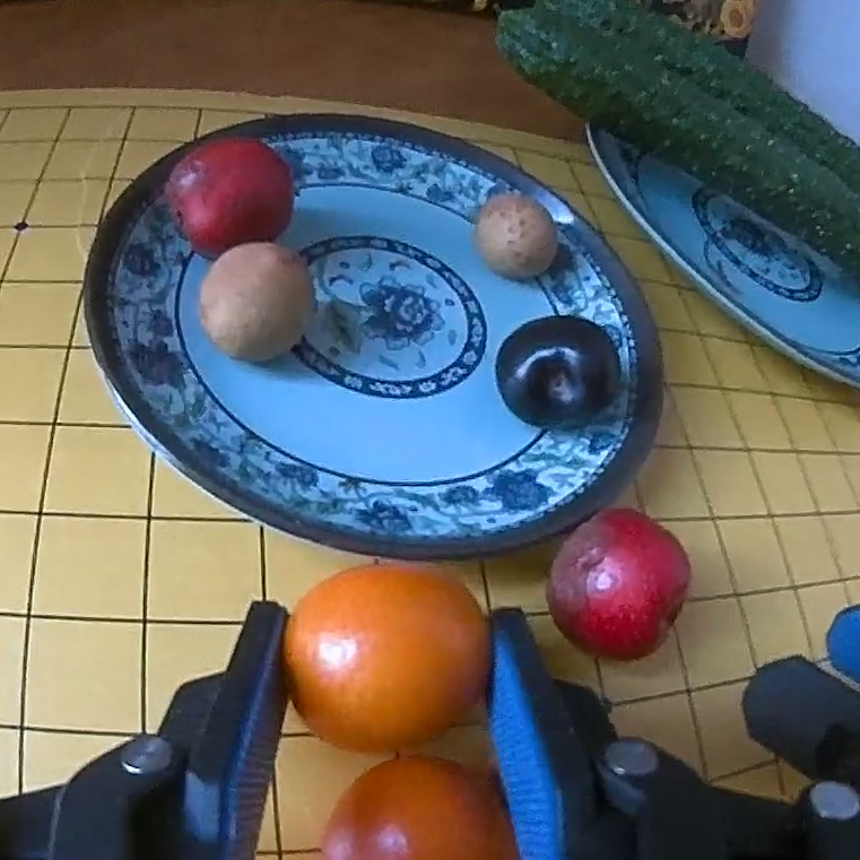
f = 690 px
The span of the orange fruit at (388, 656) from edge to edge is 3.3 centimeters.
